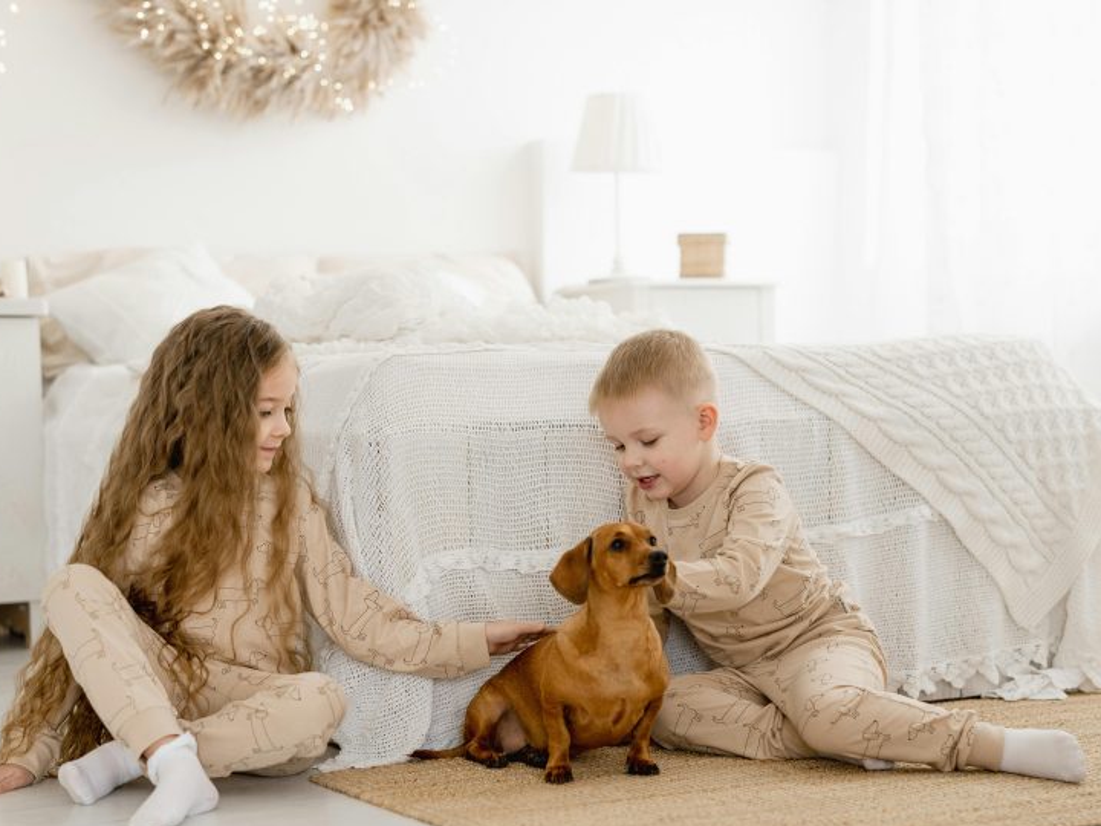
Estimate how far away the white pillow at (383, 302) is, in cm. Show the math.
Edges: (262, 316), (481, 292)
Real size ~ 38.4 cm
Size in the image = sqrt((481 - 262)**2 + (316 - 292)**2) = 220 px
Focal length ~ 1670 px
Distance = focal length * real size / size in the image = 1670 * 38.4 / 220 = 291.5 cm
